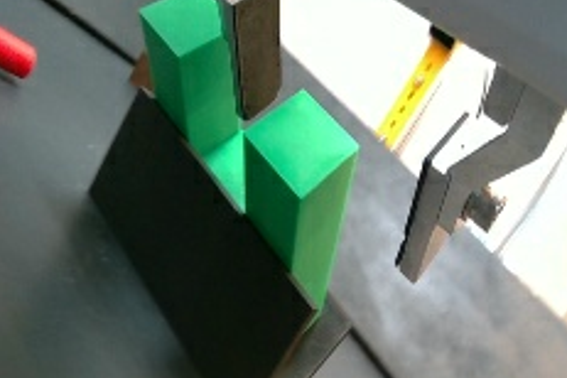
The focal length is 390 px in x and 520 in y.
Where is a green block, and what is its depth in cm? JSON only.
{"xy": [300, 160], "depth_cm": 13.3}
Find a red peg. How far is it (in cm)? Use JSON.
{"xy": [15, 57], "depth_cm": 20.2}
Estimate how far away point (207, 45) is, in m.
0.16
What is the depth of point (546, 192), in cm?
48.4
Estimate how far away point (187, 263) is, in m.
0.16
